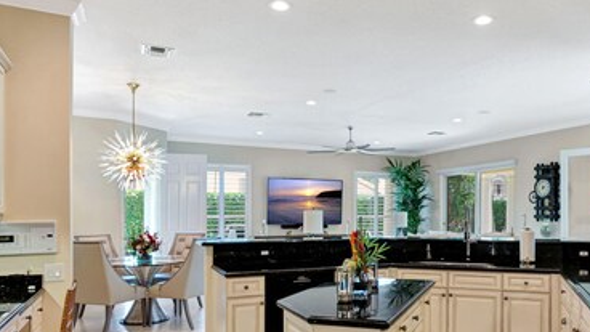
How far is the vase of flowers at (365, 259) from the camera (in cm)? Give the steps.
Endpoints: (363, 230), (363, 287)
True span ≈ 31.4 cm
Apparent span = 287 − 230 = 57 px
Focal length ≈ 470 px
Distance = focal length × true span ÷ apparent span = 470 × 31.4 ÷ 57 = 258.9 cm
